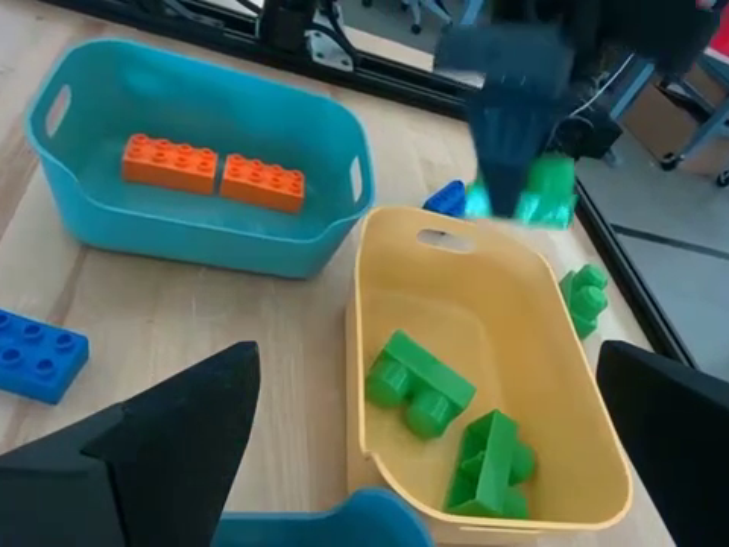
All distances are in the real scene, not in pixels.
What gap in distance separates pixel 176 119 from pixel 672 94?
12.599 feet

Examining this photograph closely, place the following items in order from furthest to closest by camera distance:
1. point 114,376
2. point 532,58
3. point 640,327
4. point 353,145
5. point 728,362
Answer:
point 728,362 > point 640,327 > point 353,145 > point 114,376 > point 532,58

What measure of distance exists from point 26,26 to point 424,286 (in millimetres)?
423

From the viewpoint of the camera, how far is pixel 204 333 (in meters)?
0.303

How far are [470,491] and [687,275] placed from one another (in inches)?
102.68

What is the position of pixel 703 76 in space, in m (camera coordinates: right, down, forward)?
(2.216, -1.284, 3.078)

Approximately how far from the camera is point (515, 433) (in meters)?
0.292

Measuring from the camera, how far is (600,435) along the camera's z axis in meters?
0.261

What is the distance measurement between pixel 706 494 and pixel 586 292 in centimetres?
36.8

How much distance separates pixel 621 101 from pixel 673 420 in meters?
3.489

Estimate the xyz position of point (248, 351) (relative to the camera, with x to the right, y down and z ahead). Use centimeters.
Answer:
(-2.3, 1.6, 10.0)

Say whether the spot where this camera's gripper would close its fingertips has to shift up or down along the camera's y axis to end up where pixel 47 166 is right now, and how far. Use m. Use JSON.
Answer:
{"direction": "up", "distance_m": 0.076}

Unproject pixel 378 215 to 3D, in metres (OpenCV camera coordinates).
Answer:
(0.010, -0.038, 0.322)

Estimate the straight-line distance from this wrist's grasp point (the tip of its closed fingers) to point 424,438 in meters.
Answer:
0.209

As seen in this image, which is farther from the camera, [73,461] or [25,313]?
[25,313]

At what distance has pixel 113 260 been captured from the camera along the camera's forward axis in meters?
0.315

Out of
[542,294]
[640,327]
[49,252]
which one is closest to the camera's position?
[49,252]

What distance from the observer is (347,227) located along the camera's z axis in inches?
12.12

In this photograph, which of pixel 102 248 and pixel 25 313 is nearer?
pixel 25 313

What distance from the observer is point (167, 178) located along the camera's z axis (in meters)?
0.361

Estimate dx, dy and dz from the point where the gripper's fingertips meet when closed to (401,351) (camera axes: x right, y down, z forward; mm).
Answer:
(9, 30, 194)

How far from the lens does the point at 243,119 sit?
1.266ft

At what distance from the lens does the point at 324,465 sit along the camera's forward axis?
0.273 metres

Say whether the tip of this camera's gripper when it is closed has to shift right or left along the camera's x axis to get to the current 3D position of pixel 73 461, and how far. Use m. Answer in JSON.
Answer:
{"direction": "left", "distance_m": 0.048}

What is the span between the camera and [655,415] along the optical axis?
8.4 centimetres

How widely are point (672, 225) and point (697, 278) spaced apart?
0.429m

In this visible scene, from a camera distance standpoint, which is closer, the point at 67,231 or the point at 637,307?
the point at 67,231
